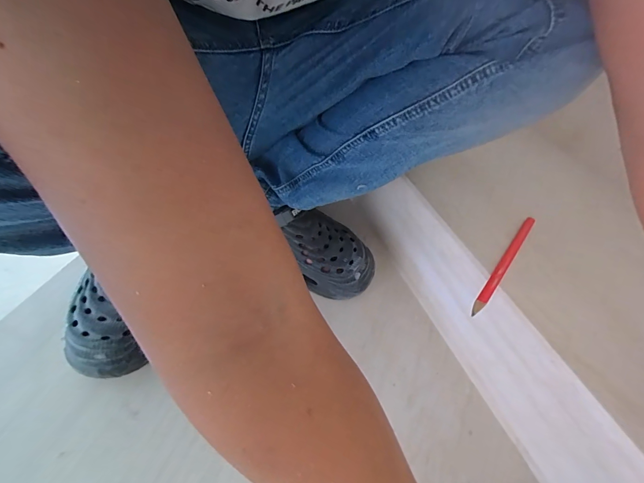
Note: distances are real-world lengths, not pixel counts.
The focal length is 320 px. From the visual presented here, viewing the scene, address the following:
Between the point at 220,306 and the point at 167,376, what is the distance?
0.131 feet

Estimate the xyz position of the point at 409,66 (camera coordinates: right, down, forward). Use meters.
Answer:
(0.080, -0.159, 0.291)

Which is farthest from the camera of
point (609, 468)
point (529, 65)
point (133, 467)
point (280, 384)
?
point (133, 467)

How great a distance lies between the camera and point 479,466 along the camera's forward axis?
38.1 cm

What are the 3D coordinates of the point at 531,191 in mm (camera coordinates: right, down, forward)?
(282, -67, 431)

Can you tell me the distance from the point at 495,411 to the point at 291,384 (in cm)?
37.0

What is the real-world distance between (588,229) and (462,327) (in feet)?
0.63

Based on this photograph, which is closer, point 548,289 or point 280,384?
point 280,384

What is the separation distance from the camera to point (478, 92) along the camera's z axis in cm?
27.2

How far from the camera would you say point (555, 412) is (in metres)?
0.32

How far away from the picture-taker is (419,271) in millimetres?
490

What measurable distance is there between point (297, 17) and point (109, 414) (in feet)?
1.61

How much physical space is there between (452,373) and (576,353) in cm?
17.9

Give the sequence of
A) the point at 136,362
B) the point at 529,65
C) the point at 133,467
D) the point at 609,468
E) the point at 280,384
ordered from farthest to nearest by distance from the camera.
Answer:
the point at 136,362 > the point at 133,467 > the point at 609,468 > the point at 529,65 > the point at 280,384

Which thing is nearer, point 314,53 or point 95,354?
point 314,53

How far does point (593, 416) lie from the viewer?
27.2 cm

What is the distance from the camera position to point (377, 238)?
58.3cm

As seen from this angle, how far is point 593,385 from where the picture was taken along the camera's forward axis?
0.890ft

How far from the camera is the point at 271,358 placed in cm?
16.2

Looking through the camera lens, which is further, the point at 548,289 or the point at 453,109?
the point at 548,289

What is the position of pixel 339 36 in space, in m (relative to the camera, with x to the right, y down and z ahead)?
(0.017, -0.197, 0.308)

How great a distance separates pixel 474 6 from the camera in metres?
0.24

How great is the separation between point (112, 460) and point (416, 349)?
1.286ft
